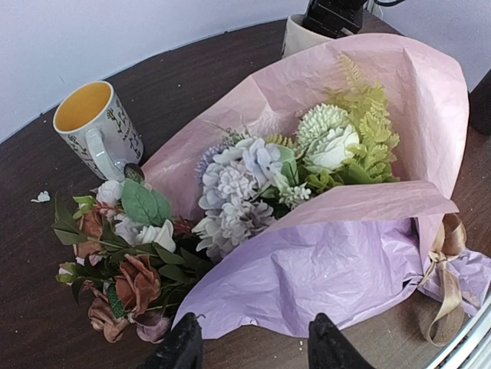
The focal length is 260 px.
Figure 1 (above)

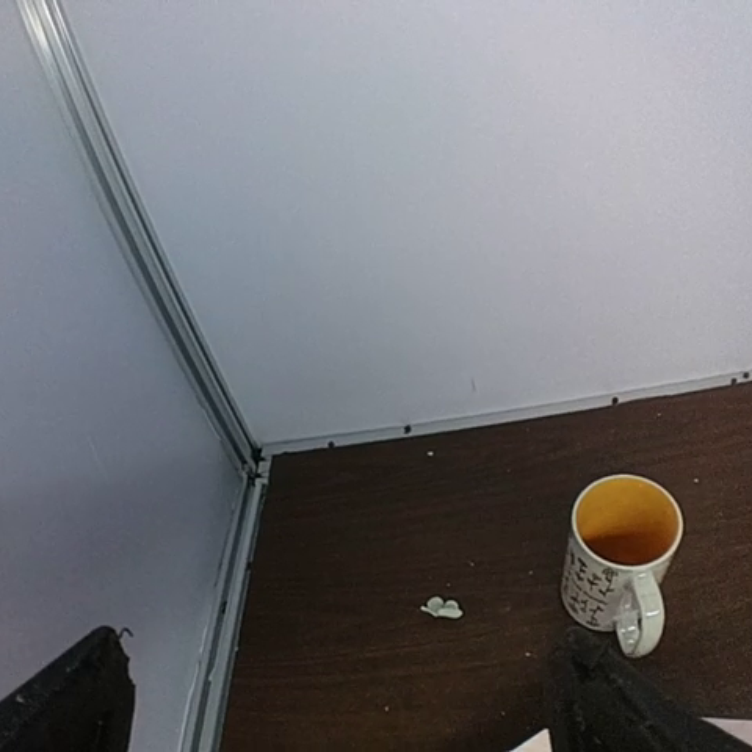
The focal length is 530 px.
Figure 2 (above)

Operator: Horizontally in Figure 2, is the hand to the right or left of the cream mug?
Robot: Left.
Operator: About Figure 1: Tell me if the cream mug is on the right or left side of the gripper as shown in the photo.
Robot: Left.
